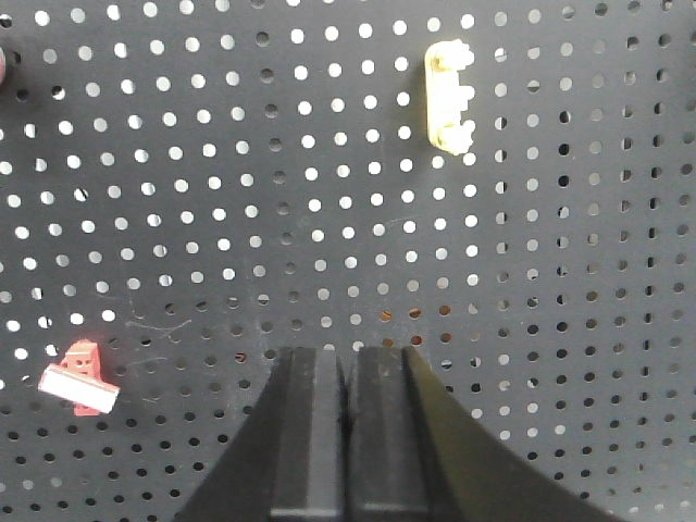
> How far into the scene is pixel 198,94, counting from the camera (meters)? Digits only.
0.253
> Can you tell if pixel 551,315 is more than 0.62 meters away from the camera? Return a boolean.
False
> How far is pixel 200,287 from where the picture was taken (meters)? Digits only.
0.278
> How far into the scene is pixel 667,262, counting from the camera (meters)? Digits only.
0.288
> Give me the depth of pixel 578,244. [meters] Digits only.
0.283
